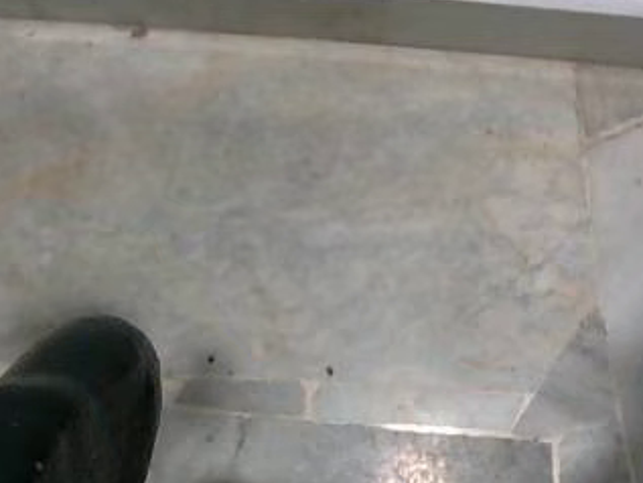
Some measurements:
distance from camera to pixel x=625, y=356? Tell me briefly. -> 67.7 cm or so.
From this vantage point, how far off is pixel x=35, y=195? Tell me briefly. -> Looks like 69.5 cm.
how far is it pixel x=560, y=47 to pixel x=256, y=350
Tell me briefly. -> Looks like 36.3 cm.
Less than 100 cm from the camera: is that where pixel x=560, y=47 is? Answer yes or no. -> yes
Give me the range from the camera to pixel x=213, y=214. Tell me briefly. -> About 69.5 cm.
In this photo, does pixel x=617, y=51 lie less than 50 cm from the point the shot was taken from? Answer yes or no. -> no
